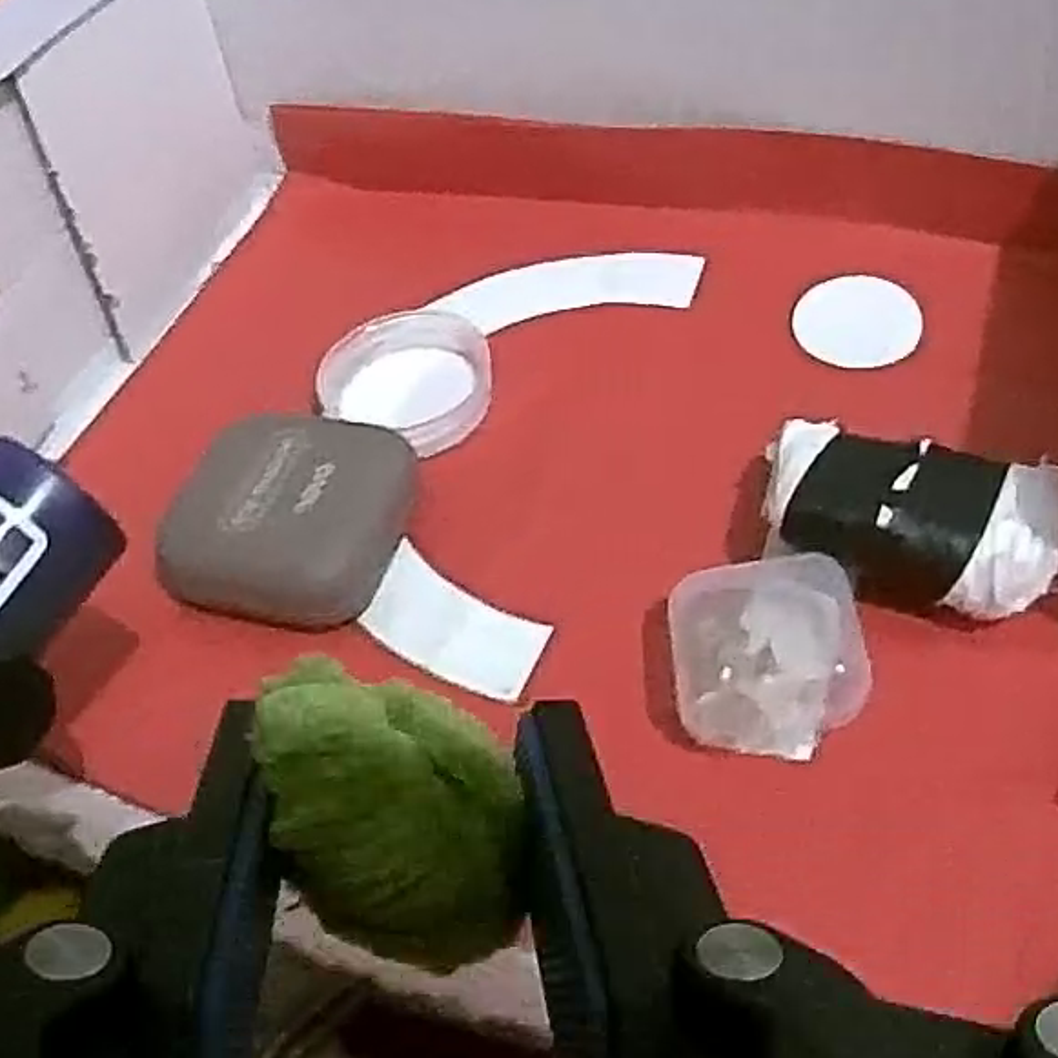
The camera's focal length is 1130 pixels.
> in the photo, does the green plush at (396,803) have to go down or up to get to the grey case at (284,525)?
Up.
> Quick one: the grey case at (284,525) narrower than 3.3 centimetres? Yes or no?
No.
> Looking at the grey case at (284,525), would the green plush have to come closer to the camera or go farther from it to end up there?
Farther.
